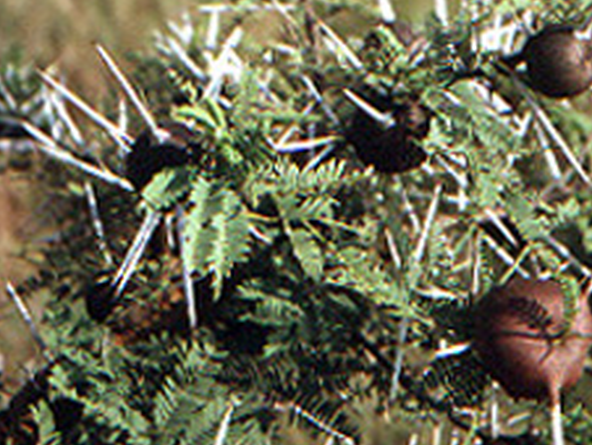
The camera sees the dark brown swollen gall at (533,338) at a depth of 42.0cm.
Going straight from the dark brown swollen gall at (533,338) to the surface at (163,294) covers 12.4cm.
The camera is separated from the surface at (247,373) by 46.0cm.
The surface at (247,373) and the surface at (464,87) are 9.9cm apart.
